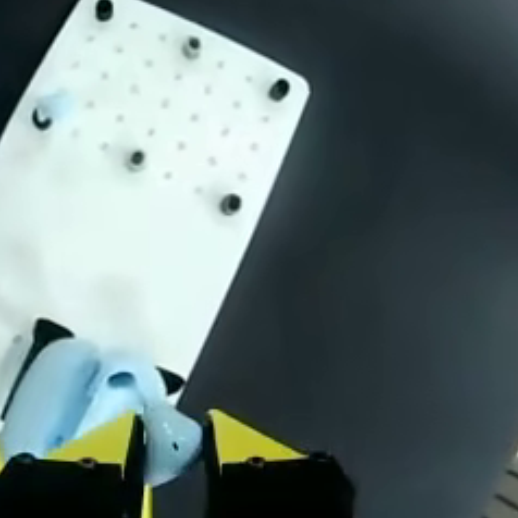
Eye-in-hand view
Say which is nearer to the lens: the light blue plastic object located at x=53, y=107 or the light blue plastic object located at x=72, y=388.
the light blue plastic object located at x=72, y=388
